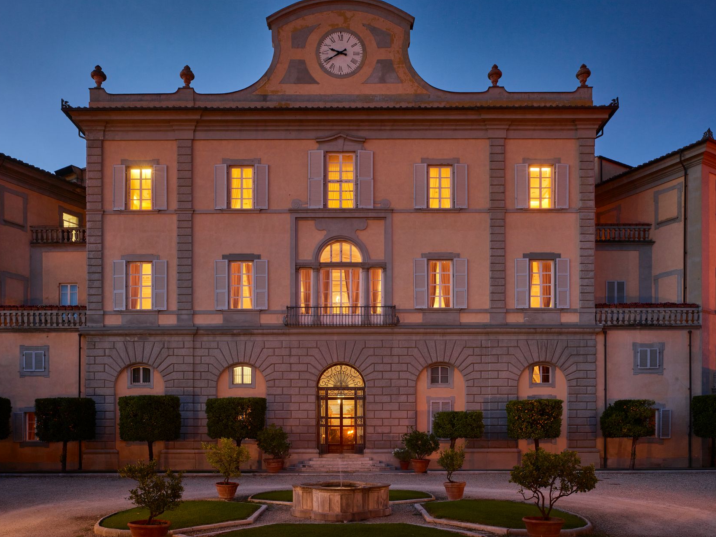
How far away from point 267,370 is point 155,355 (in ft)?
14.5

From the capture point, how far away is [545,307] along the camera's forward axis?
31.0m

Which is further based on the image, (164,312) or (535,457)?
(164,312)

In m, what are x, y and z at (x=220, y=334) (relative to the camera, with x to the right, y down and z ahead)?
(-5.35, 2.56, 30.27)

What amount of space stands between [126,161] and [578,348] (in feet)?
63.2

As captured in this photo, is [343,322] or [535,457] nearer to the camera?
[535,457]

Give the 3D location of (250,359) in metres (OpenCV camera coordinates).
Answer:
(-4.16, 3.51, 30.31)

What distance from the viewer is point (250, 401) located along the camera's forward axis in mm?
28995

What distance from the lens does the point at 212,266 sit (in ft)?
101

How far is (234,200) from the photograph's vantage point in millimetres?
31057

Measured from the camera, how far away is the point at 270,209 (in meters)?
30.8

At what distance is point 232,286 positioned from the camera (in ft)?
101

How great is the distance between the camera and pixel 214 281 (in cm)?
3068

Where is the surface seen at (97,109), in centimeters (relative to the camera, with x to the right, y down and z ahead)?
(-1019, -623, 3026)

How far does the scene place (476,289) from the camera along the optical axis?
30.9m

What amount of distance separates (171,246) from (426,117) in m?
11.3

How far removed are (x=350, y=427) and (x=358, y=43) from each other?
15253 mm

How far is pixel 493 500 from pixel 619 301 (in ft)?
54.0

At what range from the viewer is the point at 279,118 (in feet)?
101

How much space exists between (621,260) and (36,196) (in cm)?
2575
